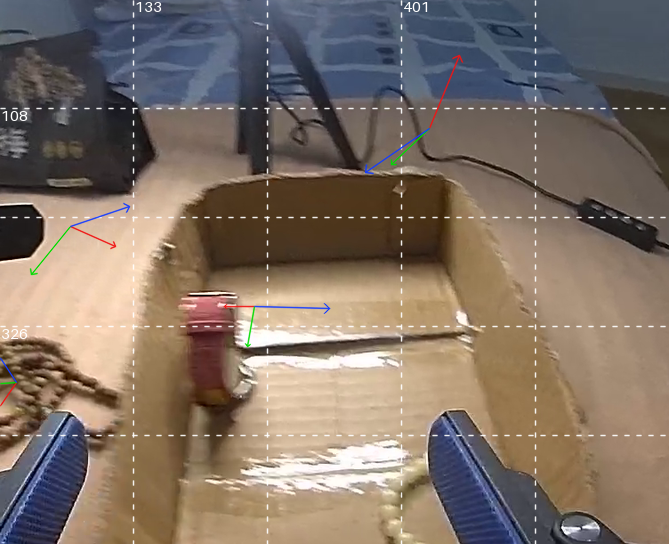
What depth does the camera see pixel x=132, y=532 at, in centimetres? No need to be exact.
18
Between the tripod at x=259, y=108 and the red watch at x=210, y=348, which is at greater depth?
tripod
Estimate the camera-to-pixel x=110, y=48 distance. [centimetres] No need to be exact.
89
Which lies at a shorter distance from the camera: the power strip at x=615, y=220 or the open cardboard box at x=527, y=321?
open cardboard box
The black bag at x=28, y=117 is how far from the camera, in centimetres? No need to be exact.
43
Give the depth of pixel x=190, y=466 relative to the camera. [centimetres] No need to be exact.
24
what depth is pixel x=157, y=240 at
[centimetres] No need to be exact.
40
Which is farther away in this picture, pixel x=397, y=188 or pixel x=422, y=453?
pixel x=397, y=188
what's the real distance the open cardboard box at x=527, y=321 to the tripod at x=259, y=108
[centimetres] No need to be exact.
25
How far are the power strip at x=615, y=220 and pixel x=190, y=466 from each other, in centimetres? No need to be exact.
35
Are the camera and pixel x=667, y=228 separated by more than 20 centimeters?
Yes
